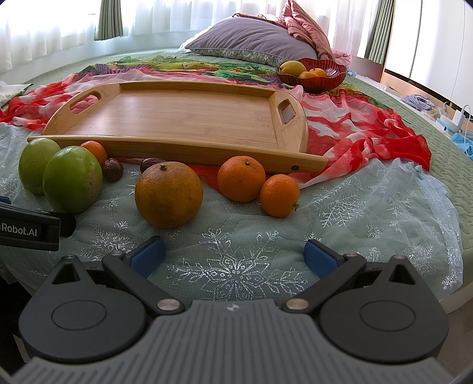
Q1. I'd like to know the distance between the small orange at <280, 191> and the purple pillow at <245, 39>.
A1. 39.5 inches

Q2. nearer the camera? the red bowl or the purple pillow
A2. the red bowl

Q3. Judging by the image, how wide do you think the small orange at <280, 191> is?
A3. 1.2 inches

